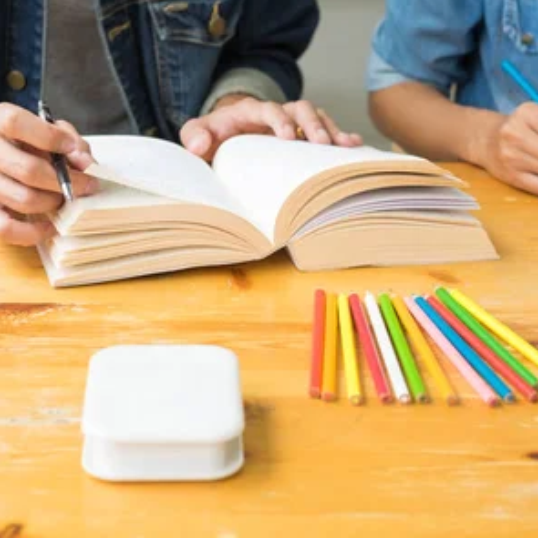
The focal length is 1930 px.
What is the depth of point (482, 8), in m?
1.762
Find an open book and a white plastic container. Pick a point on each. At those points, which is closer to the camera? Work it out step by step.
Open book: pixel (259, 212), depth ≈ 134.5 cm
White plastic container: pixel (163, 414), depth ≈ 108.0 cm
Depths: 108.0 < 134.5
Answer: white plastic container
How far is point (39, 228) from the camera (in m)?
1.327
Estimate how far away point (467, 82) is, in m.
1.841
